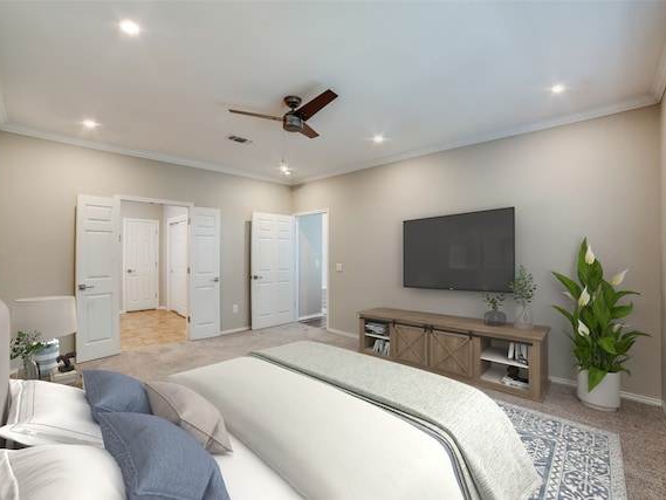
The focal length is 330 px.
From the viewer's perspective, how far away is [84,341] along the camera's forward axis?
159 inches

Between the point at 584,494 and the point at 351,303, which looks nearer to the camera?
the point at 584,494

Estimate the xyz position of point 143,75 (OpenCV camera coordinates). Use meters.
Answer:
(-1.46, -1.35, 2.62)

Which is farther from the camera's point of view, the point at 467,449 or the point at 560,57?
the point at 560,57

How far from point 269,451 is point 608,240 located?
3337 mm

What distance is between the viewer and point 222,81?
2.69m

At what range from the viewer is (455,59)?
2330mm

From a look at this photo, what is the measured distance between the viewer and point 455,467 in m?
1.23

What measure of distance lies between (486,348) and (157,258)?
23.8 feet

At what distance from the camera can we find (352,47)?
2230 mm

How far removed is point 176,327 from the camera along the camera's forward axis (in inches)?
235

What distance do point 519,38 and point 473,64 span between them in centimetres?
35

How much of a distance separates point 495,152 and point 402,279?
1.92 metres

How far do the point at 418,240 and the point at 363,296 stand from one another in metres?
1.31

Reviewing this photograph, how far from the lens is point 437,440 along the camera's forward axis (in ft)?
4.18

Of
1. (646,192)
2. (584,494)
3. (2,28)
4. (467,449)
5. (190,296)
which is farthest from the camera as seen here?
(190,296)

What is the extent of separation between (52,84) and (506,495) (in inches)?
162

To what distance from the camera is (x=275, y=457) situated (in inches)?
45.8

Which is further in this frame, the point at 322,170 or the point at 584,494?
the point at 322,170

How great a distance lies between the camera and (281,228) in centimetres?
598

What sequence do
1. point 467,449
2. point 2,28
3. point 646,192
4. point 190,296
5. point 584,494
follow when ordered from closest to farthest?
point 467,449 → point 584,494 → point 2,28 → point 646,192 → point 190,296

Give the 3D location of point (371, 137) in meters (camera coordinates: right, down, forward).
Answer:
(0.46, -1.32, 3.89)

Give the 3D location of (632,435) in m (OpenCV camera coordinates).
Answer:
(2.11, 1.30, 2.25)
